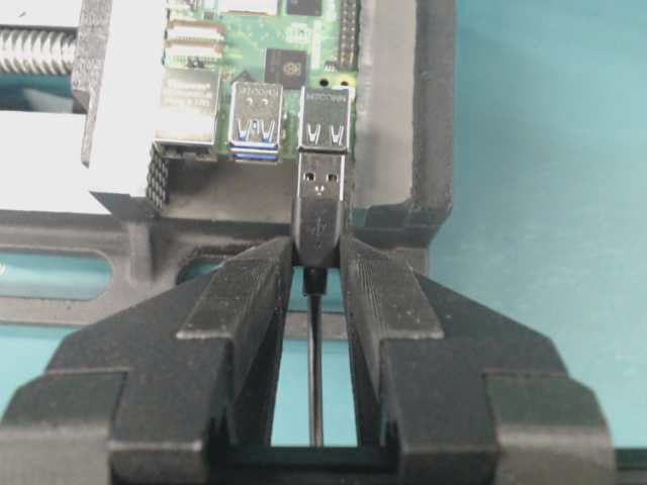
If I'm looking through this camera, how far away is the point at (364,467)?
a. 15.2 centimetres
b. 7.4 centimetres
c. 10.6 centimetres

b.

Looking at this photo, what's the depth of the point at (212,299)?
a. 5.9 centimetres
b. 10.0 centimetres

b.

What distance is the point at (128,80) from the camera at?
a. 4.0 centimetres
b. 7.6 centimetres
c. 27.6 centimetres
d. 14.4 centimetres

d.

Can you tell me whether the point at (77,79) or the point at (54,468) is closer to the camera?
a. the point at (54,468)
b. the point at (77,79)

a.

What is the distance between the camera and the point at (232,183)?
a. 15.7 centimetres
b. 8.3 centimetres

a.

